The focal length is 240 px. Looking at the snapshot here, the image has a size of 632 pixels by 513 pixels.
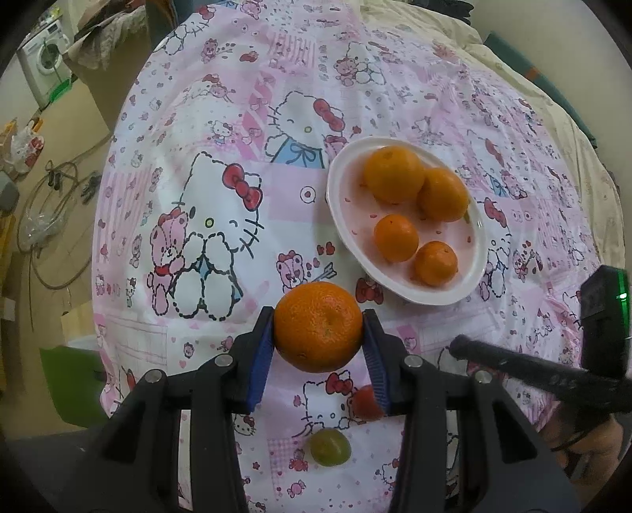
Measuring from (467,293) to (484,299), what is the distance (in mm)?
59

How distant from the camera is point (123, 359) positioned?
0.140 meters

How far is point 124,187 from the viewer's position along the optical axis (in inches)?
7.75

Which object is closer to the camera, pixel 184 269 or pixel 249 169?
pixel 184 269

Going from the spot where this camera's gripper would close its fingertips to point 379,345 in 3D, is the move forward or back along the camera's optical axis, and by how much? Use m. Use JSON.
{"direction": "back", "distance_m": 0.042}

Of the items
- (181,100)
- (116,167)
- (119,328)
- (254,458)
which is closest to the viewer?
(254,458)

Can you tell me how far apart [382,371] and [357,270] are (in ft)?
0.449

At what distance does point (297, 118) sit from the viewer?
0.815 ft

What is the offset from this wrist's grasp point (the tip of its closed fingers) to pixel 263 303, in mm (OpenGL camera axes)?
(-38, -1, -38)

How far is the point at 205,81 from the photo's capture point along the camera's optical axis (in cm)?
22.1

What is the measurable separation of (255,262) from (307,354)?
9.5cm

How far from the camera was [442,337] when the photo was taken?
0.206m

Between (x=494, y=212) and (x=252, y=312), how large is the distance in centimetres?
32.6

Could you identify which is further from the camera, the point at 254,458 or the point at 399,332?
the point at 399,332

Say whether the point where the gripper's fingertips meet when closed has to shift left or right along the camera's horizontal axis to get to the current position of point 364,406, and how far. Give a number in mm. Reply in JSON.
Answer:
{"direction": "right", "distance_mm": 35}

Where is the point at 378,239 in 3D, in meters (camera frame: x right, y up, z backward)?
(0.052, 0.012, -0.202)

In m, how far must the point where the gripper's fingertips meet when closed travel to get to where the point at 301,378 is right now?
0.068

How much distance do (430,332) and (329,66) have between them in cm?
40.3

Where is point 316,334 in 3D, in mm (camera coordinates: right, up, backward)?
(0, -34, -99)

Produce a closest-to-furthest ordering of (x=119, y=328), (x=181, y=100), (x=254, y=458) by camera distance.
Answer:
(x=254, y=458)
(x=119, y=328)
(x=181, y=100)

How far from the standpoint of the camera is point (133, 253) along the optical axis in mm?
165

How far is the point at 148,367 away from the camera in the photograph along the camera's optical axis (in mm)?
133

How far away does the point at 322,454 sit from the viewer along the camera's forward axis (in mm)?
127

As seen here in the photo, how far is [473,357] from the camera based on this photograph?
159 millimetres

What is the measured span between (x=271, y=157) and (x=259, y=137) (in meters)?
0.031

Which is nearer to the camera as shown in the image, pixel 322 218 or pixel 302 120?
pixel 322 218

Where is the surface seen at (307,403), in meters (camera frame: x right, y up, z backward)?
(-0.008, -0.112, -0.158)
